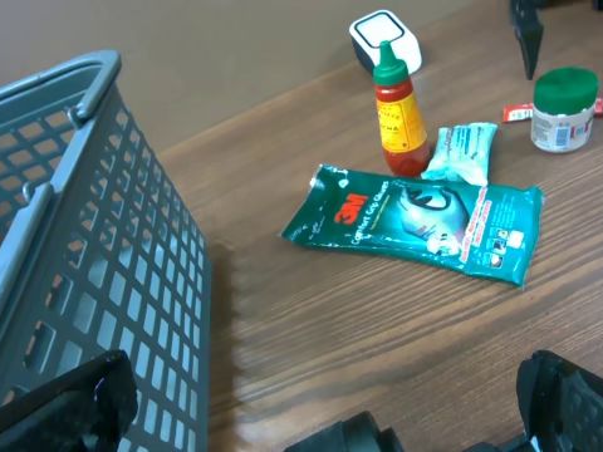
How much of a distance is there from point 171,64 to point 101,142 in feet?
1.64

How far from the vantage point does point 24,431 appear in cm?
6.6

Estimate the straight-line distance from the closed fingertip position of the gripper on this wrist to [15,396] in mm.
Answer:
188

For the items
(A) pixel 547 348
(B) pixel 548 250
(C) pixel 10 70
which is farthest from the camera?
(C) pixel 10 70

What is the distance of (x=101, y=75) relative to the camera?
15.13 inches

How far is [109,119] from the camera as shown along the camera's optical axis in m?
0.38

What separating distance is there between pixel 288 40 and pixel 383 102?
40.1 centimetres

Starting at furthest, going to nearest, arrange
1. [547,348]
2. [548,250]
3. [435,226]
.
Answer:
[435,226]
[548,250]
[547,348]

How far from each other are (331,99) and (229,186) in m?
0.26

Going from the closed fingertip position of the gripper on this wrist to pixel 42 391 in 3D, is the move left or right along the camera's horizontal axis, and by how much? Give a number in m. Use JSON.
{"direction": "left", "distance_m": 0.052}

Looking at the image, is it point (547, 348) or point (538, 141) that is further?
point (538, 141)

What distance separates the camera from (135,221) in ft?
1.25

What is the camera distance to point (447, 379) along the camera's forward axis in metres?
0.36

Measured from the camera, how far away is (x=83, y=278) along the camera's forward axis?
0.916 feet

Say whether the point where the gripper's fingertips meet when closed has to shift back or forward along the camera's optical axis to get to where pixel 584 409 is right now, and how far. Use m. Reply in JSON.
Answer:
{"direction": "back", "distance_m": 0.025}

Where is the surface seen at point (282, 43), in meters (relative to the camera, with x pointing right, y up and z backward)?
(-0.036, 0.356, -0.799)

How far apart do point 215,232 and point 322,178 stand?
182 mm

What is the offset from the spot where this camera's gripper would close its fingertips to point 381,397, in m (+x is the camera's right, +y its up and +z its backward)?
(0.068, -0.126, -0.279)

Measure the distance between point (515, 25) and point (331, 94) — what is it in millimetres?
408

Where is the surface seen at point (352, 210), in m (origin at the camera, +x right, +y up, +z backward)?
(0.067, 0.020, -0.530)

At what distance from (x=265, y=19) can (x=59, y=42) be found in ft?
1.16

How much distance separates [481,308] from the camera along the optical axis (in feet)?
1.29

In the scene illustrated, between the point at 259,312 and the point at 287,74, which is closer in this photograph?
the point at 259,312

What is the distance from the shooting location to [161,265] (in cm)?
40.1

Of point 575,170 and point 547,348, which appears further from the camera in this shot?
point 575,170

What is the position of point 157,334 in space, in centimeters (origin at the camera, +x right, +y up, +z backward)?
(-12.1, -9.2, -35.5)

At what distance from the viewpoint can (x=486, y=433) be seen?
1.059ft
